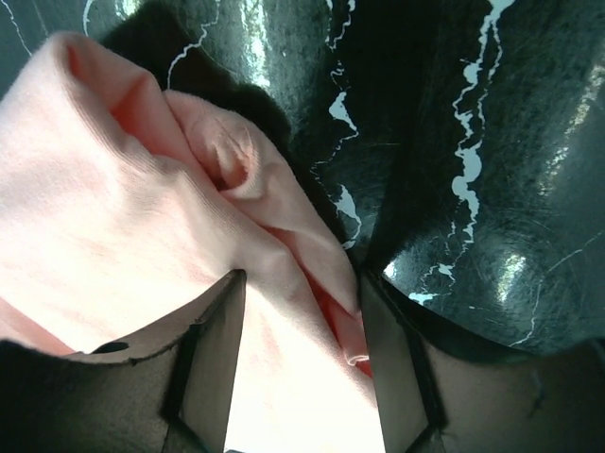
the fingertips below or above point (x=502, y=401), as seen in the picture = above
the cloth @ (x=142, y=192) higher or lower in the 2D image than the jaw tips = higher
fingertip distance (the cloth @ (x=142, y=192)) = 7.1 centimetres
